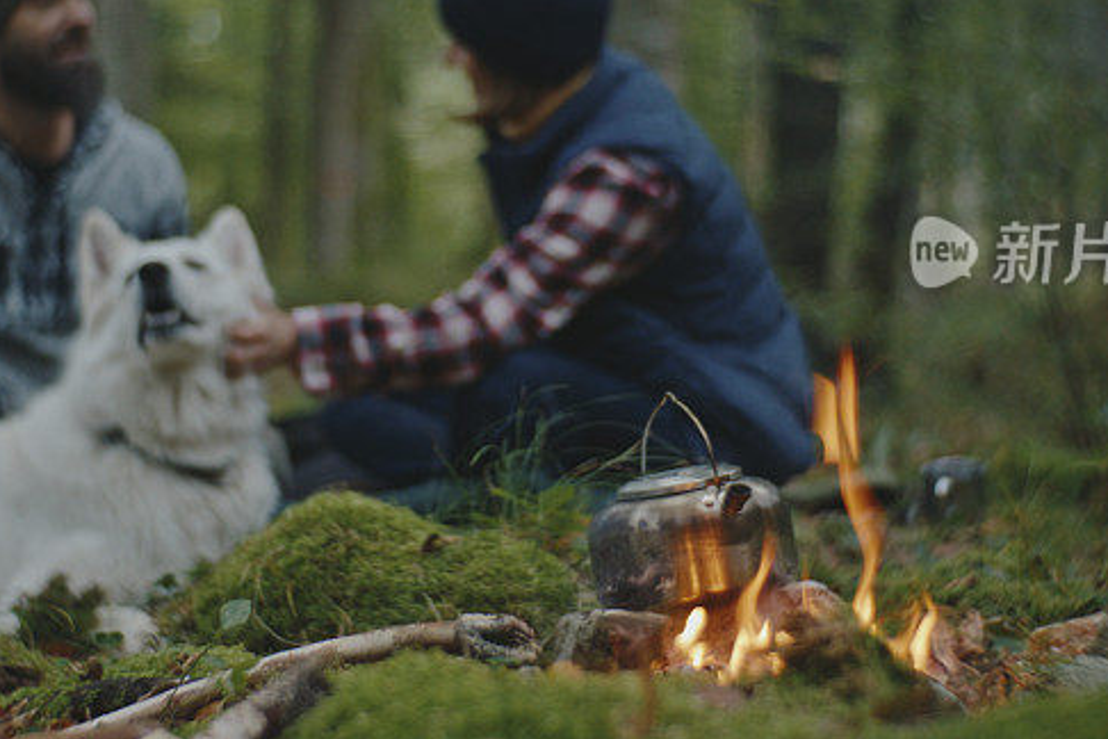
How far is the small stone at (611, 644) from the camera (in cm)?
218.6
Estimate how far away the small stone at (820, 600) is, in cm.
223.8
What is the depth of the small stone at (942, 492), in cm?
376.8
